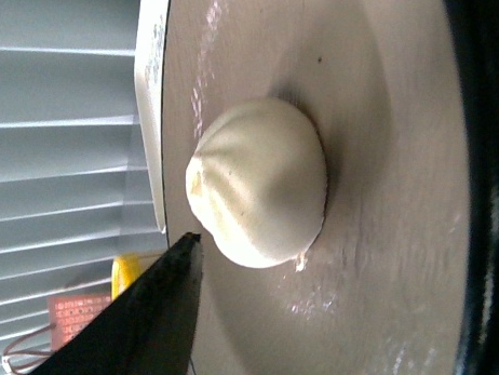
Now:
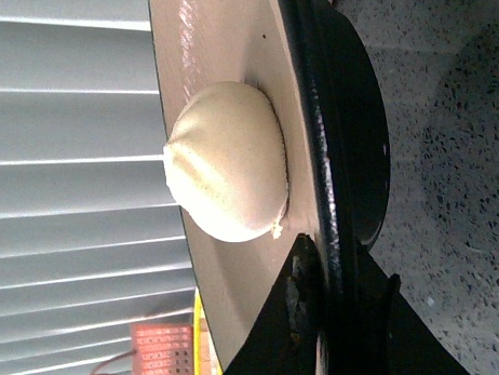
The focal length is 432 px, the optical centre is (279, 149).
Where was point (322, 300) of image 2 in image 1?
on the gripper
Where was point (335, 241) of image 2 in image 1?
on the gripper
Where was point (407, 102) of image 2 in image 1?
hidden
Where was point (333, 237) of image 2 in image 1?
on the gripper
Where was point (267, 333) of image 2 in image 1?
on the gripper
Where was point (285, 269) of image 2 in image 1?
on the gripper
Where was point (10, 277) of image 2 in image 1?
out of view
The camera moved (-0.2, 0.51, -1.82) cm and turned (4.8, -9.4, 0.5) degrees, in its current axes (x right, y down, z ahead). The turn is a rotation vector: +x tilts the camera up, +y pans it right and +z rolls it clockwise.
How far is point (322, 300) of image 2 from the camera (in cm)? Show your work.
Match in image 1: it moves with the camera, so can't triangulate
Depth by eye ~ 7.4 cm
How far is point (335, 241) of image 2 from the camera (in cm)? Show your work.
Match in image 1: it moves with the camera, so can't triangulate
Depth by eye ~ 6.9 cm
